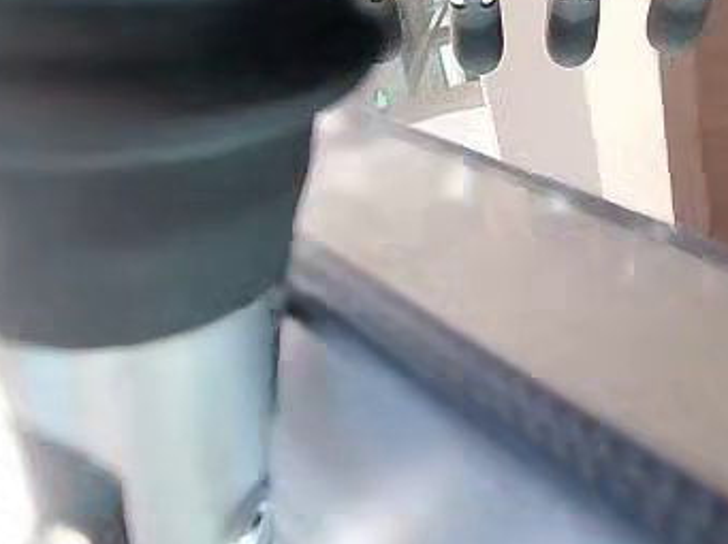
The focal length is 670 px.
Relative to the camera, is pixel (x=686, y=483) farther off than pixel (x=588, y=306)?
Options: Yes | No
No

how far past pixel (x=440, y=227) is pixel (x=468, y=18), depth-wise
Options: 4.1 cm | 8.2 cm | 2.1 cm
8.2 cm

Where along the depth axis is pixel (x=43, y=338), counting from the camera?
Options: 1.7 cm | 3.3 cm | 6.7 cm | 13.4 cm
6.7 cm

